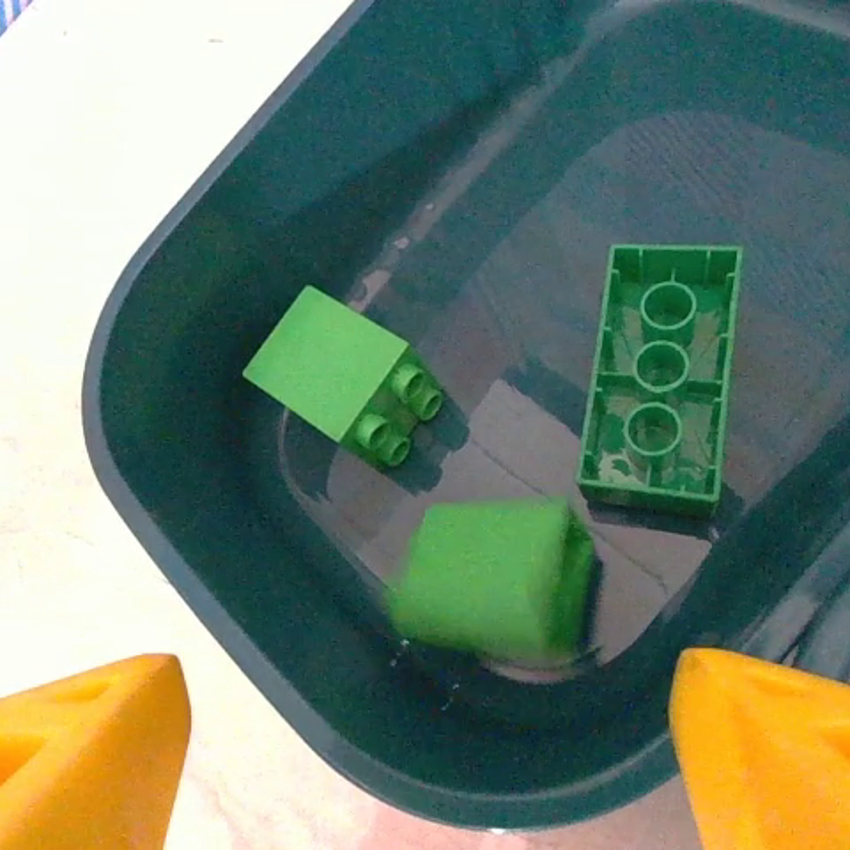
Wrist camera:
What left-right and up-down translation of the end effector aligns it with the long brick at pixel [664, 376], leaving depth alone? 59 mm to the right, 8 mm up
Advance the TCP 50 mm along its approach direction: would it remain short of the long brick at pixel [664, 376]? Yep
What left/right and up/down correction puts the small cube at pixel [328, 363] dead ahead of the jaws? 25 mm to the left, 6 mm up
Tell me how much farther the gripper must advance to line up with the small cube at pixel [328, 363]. 104 mm
